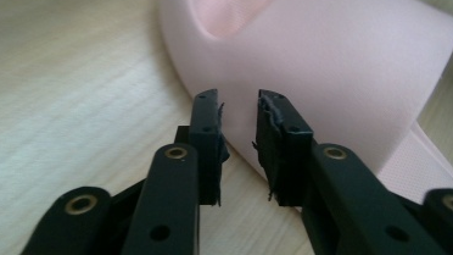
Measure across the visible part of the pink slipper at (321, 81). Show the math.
True span ≈ 10.4 cm
Edges: (184, 81), (436, 81)
Span in the image = 436 - 184 = 252 px
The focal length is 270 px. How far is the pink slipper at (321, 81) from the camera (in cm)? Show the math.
Distance = focal length · true span / span in the image = 270 · 10.4 / 252 = 11.1 cm
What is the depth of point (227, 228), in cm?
13.3
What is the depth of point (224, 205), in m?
0.136
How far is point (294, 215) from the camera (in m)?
0.148
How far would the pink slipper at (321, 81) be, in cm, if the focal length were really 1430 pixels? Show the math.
Distance = focal length · true span / span in the image = 1430 · 10.4 / 252 = 59.0 cm
